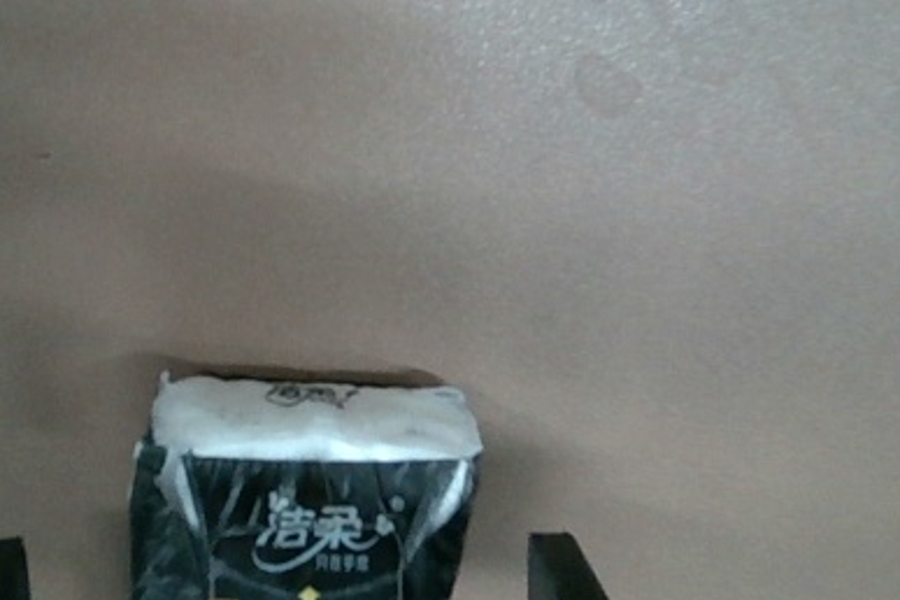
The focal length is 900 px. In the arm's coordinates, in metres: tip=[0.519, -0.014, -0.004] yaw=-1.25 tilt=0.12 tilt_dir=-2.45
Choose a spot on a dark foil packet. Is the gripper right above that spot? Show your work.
Dark foil packet: at (298, 598)
Spot straight below the gripper: (278, 556)
Offset right in the image: about 0.003 m
Offset up in the image: about 0.009 m, after correcting for the viewing angle (in raw pixels, the point is below the landing spot)
Image right, in the arm's axes = (cos(yaw), sin(yaw)) = (cos(-1.25), sin(-1.25)) = (0.315, -0.949)
Image up, in the arm's axes = (-sin(yaw), cos(yaw)) = (0.949, 0.315)
Move = offset right * image right + offset up * image up = 0.003 * (0.315, -0.949) + 0.009 * (0.949, 0.315) = (0.009, 0.000) m
New position = tip + move = (0.519, -0.014) + (0.009, 0.000) = (0.528, -0.014) m
Length of the move = sqrt(0.009^2 + 0.000^2) = 0.009 m
Lined up (within 0.02 m)? 0.009 < 0.02, so yes
